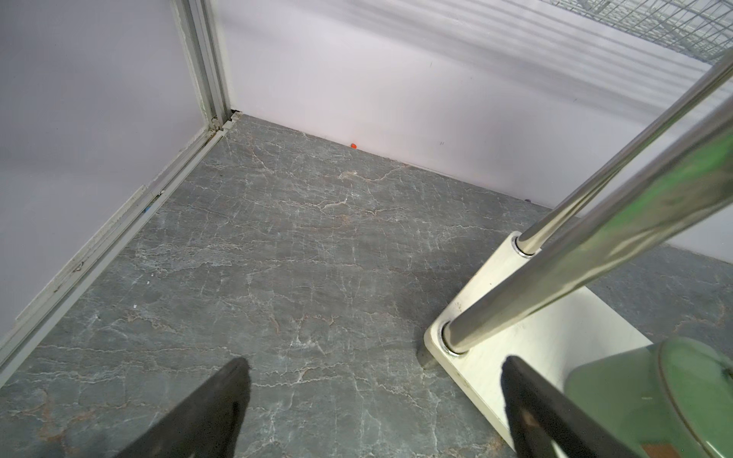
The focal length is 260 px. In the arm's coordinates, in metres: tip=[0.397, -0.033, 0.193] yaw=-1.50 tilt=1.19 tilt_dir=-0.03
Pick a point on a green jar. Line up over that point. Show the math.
Green jar: pixel (655, 393)
Where the gripper would land: (322, 422)
Offset right in the image ~ 0.197 m
Offset up in the image ~ 0.005 m
Image right, in the arm's axes = (cos(yaw), sin(yaw)) = (cos(-1.50), sin(-1.50)) = (0.071, -0.997)
Image up, in the arm's axes = (-sin(yaw), cos(yaw)) = (0.997, 0.071)
Move = offset right * image right + offset up * image up = 0.197 * (0.071, -0.997) + 0.005 * (0.997, 0.071) = (0.019, -0.196) m
New position = tip + move = (0.397, -0.033) + (0.019, -0.196) = (0.416, -0.229) m
Length of the move = sqrt(0.019**2 + (-0.196)**2) = 0.197 m
Lined up already (within 0.02 m)? 0.197 >= 0.02, so no
